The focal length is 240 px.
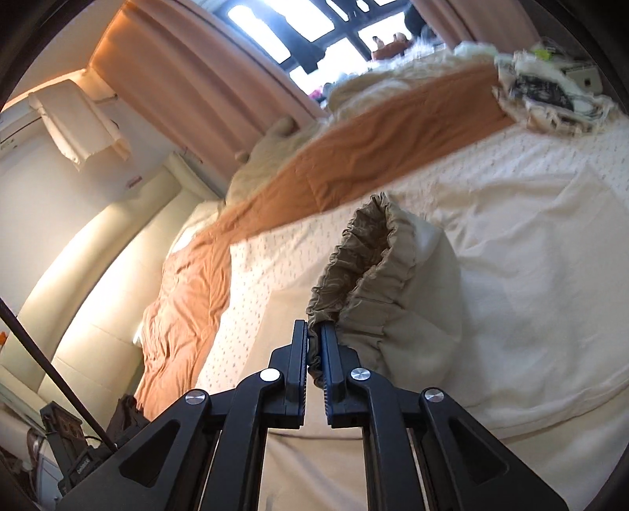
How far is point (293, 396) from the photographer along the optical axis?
0.07 meters

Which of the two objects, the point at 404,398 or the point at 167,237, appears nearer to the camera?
the point at 404,398

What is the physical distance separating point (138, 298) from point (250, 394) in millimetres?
1072

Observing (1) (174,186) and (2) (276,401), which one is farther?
(1) (174,186)

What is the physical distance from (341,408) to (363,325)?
0.06m

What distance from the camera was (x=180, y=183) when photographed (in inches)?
53.13

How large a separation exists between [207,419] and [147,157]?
161.6 cm

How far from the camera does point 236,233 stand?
67.6cm

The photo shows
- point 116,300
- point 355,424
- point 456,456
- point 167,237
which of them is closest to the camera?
point 456,456

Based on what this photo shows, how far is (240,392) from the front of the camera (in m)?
0.07

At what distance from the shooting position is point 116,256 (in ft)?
2.75

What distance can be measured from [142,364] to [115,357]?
12.1 centimetres

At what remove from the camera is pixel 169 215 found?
1193mm

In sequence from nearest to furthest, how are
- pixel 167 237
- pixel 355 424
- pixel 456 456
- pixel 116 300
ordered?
1. pixel 456 456
2. pixel 355 424
3. pixel 116 300
4. pixel 167 237

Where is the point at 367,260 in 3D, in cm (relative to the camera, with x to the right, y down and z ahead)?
(3.2, 0.3, 14.4)

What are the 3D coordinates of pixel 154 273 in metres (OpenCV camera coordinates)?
(-0.743, 0.073, 0.972)

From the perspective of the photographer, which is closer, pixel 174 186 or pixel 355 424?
pixel 355 424

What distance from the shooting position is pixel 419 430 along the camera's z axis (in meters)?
0.06

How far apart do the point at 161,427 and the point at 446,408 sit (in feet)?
0.29

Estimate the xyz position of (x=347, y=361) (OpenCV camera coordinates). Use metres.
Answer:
(0.013, 0.042, 0.091)

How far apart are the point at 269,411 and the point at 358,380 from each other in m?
0.03

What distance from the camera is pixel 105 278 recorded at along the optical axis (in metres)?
0.74

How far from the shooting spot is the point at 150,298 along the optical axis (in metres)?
0.90
